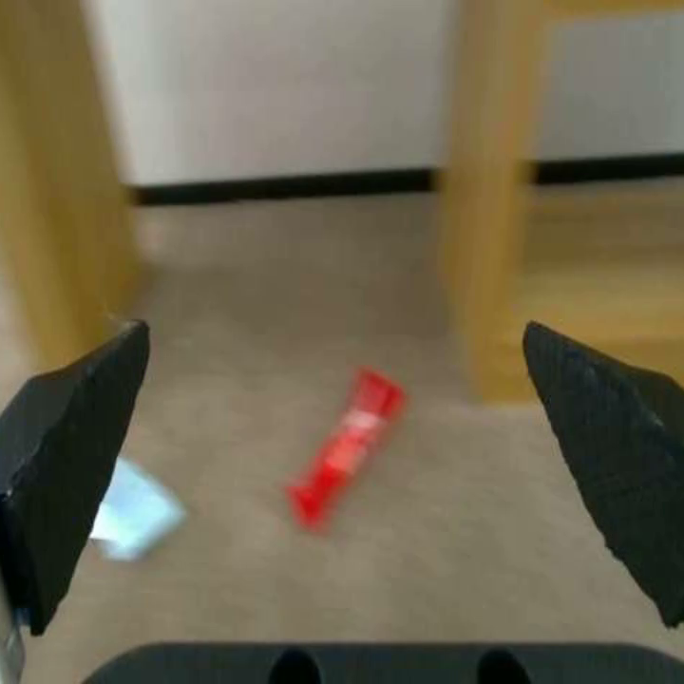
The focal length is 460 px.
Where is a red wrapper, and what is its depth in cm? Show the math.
Pixel: (347, 444)
Opposite edges: (301, 522), (387, 378)
Span in pixels = √((387 - 301)² + (522 - 378)²) = 168 px
True span ≈ 22.5 cm
Distance = focal length · true span / span in pixels = 460 · 22.5 / 168 = 61.6 cm
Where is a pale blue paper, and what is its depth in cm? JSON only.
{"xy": [134, 508], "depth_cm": 60.0}
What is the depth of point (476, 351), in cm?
69.3
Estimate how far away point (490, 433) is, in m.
0.651
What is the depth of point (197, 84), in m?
1.158
